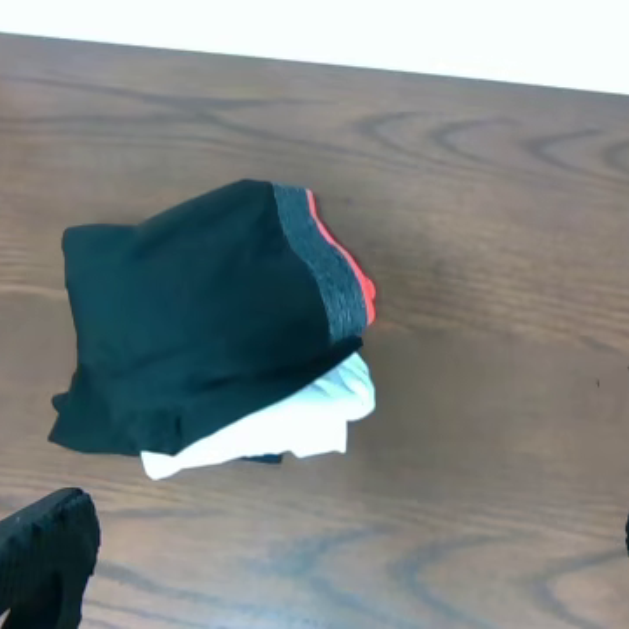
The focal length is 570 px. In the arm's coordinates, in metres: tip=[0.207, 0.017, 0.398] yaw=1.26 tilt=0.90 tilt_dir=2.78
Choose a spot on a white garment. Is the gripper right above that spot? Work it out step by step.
White garment: at (297, 427)
Going straight down, the gripper lands at: (329, 570)
Gap right in the image ≈ -0.031 m
Gap up in the image ≈ 0.109 m
Image right, in the arm's axes = (cos(yaw), sin(yaw)) = (cos(1.26), sin(1.26)) = (0.306, 0.952)
Image up, in the arm's axes = (-sin(yaw), cos(yaw)) = (-0.952, 0.306)
Move = gap right × image right + gap up × image up = -0.031 × (0.306, 0.952) + 0.109 × (-0.952, 0.306) = (-0.113, 0.004) m
Target = tip + move = (0.207, 0.017) + (-0.113, 0.004) = (0.094, 0.021) m
Distance to move = √((-0.113)² + 0.004²) = 0.113 m
Lined up (within 0.02 m)? 0.113 ≥ 0.02, so no
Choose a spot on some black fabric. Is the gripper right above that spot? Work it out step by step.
Black fabric: at (193, 289)
Going straight down, the gripper lands at: (329, 570)
Gap right in the image ≈ -0.117 m
Gap up in the image ≈ 0.201 m
Image right, in the arm's axes = (cos(yaw), sin(yaw)) = (cos(1.26), sin(1.26)) = (0.306, 0.952)
Image up, in the arm's axes = (-sin(yaw), cos(yaw)) = (-0.952, 0.306)
Move = gap right × image right + gap up × image up = -0.117 × (0.306, 0.952) + 0.201 × (-0.952, 0.306) = (-0.227, -0.050) m
Target = tip + move = (0.207, 0.017) + (-0.227, -0.050) = (-0.020, -0.033) m
Distance to move = √((-0.227)² + (-0.050)²) = 0.232 m
Lined up (within 0.02 m)? 0.232 ≥ 0.02, so no
